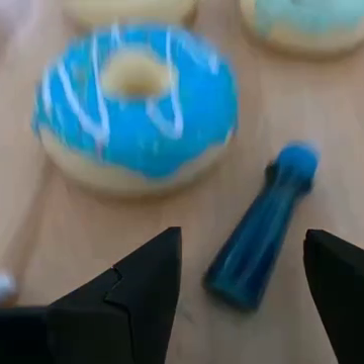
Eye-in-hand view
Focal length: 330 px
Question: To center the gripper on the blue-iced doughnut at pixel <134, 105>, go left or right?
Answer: left

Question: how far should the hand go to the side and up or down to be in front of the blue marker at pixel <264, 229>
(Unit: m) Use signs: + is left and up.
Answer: -0.008, +0.003

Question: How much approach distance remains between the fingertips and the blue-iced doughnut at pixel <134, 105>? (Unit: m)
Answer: 0.026

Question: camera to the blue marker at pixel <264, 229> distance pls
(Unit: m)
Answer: 0.110

